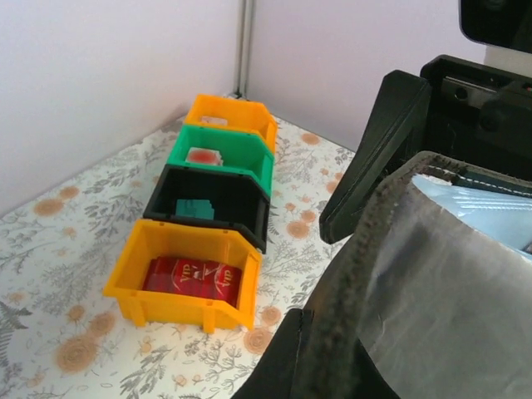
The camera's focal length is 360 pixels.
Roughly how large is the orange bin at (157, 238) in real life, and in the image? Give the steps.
Physical size ≈ 18.2 cm
Edges: (114, 269), (257, 287)
Apparent size = √((257 − 114)² + (287 − 269)²) = 144 px
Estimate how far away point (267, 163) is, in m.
0.696
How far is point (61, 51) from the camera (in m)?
0.518
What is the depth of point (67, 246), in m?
0.532
